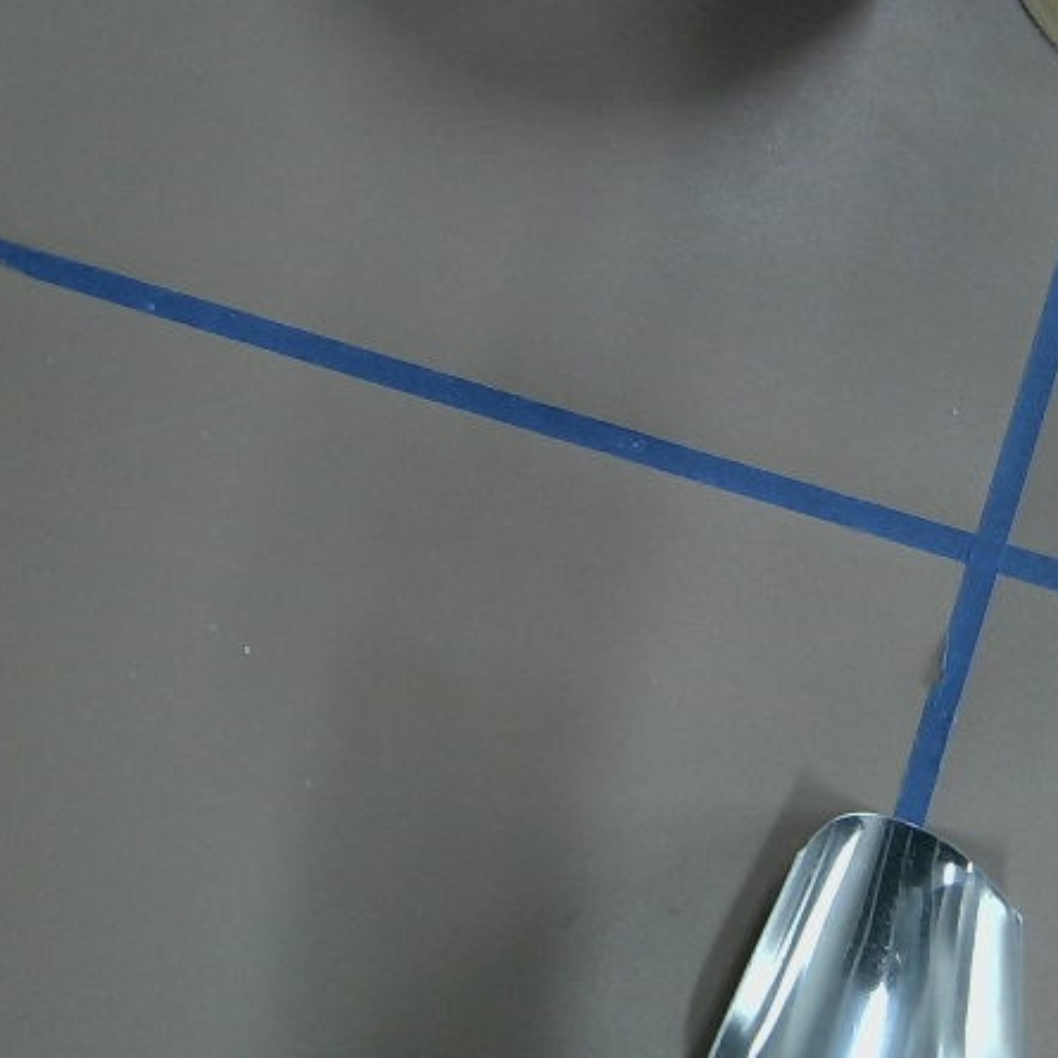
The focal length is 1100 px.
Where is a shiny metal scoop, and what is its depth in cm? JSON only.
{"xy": [885, 956], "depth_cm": 32.6}
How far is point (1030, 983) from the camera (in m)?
0.34
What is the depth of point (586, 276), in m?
0.36
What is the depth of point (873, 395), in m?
0.36
